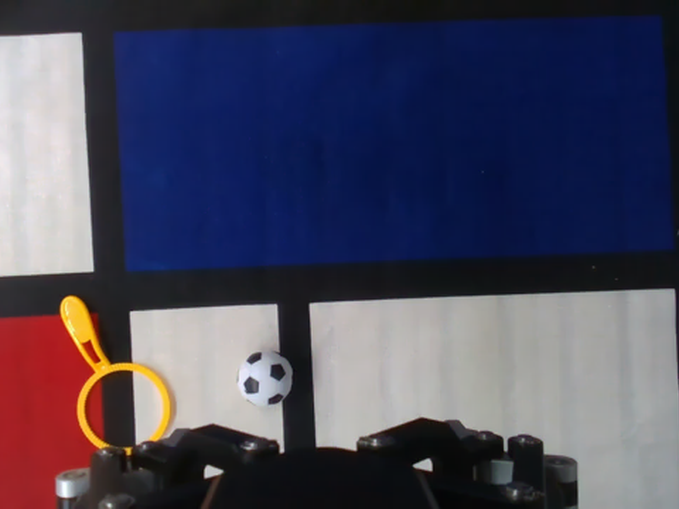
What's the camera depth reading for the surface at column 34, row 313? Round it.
42 centimetres
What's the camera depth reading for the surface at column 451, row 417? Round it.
42 centimetres
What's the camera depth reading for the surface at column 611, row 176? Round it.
43 centimetres
